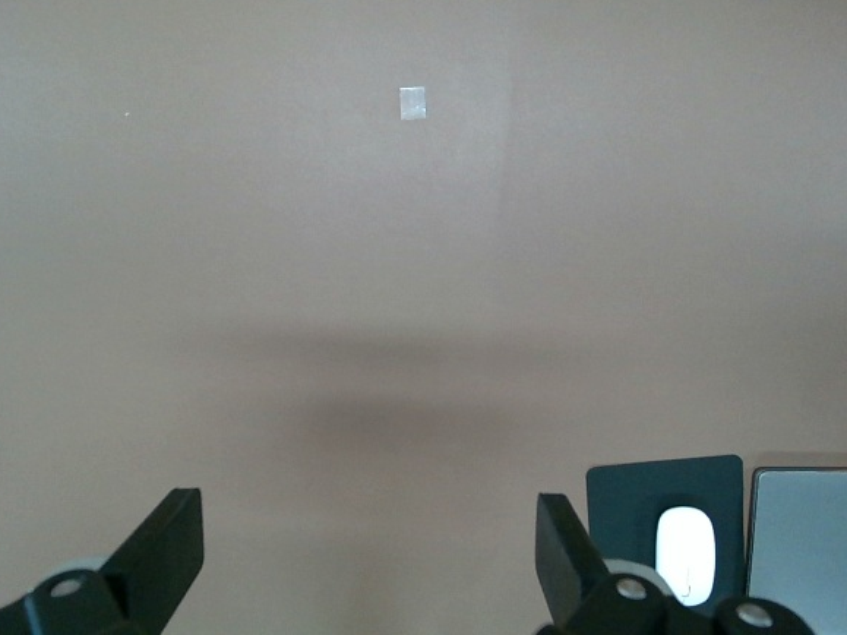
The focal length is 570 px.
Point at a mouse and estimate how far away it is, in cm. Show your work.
Position in the image: (686, 565)
Opposite edges: (656, 556), (714, 556)
Span in the image = 714 - 656 = 58 px
Physical span ~ 6.0 cm
Depth = focal length * physical span / span in the image = 570 * 6.0 / 58 = 59.0 cm
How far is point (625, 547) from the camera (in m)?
0.597
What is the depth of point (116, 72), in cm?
54.5
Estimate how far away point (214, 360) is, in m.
0.583
